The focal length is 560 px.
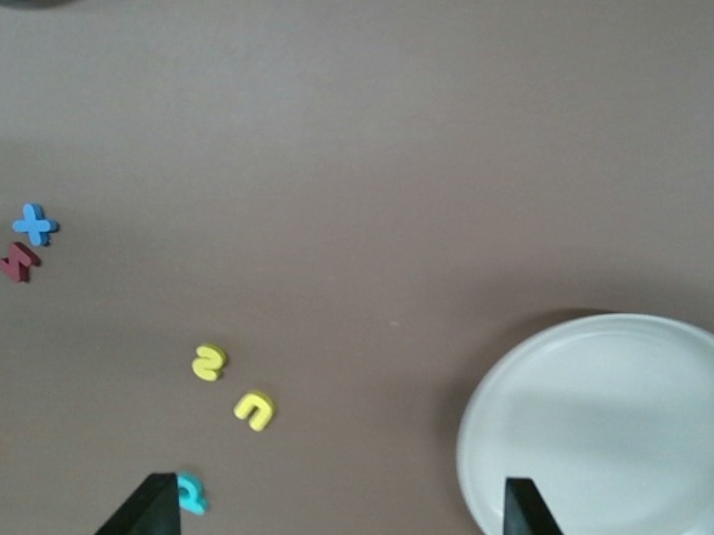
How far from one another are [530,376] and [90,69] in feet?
1.188

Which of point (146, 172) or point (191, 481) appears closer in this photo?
point (146, 172)

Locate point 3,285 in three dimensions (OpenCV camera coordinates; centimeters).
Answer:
(-26.8, 1.4, 43.0)

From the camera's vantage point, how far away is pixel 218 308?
0.401 m

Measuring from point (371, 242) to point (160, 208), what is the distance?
15.1 cm

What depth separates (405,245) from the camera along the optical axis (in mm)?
368

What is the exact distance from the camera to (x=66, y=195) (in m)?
0.407

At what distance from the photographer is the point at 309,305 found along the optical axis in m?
0.388

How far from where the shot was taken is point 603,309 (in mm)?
351

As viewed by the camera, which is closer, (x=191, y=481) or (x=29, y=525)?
(x=191, y=481)

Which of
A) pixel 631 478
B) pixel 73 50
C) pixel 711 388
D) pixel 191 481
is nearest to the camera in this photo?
pixel 711 388

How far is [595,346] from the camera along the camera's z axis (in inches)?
13.69

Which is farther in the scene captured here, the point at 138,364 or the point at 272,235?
the point at 138,364

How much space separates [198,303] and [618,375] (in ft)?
0.961

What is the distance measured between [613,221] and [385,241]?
0.476 ft

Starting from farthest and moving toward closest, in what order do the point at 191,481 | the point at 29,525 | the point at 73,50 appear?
the point at 29,525 > the point at 191,481 > the point at 73,50

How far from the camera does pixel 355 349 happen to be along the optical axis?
1.270ft

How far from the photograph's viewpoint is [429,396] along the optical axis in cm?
38.3

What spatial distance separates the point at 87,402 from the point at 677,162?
1.480ft

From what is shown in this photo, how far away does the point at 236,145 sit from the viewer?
378mm

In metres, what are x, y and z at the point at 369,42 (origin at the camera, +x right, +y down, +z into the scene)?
(0.008, -0.141, 0.351)

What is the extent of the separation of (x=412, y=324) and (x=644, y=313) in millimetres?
150

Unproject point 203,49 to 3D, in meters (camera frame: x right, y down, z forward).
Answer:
(-0.100, -0.143, 0.372)
